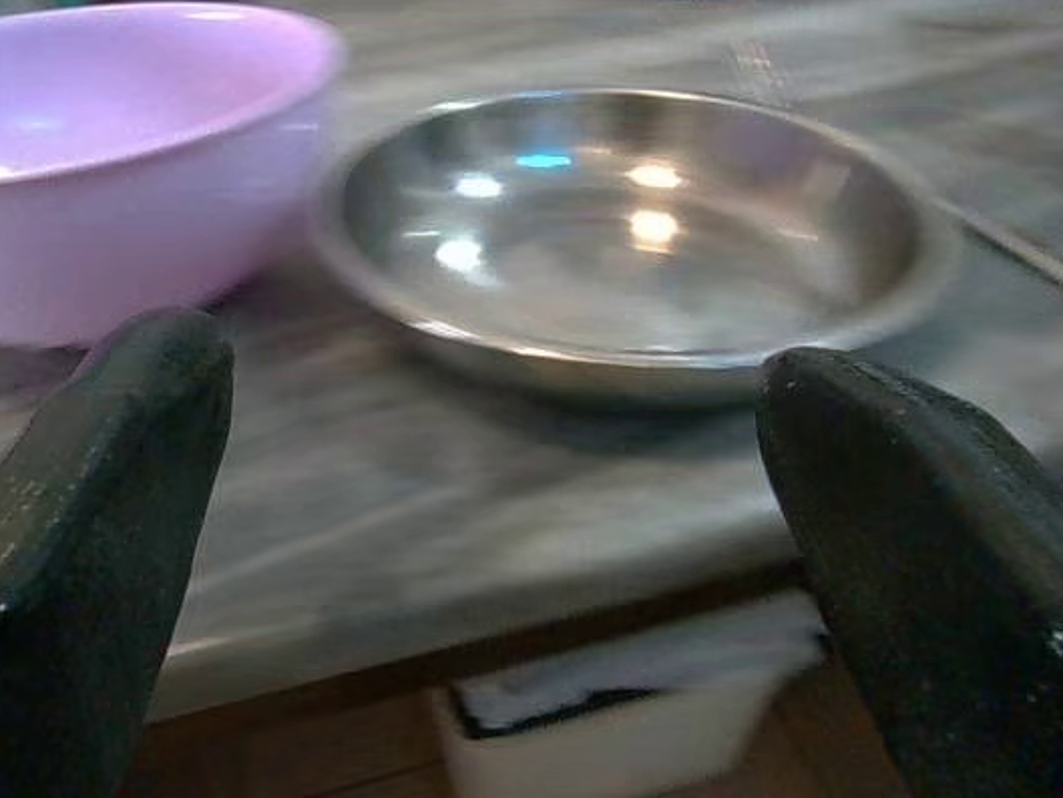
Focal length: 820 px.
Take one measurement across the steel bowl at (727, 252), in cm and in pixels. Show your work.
True span ≈ 14.8 cm
Opposite edges: (318, 219), (951, 271)
Apparent span = √((951 − 318)² + (271 − 219)²) = 635 px
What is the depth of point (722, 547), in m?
0.16
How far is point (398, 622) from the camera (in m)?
0.14
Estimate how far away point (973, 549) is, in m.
0.06
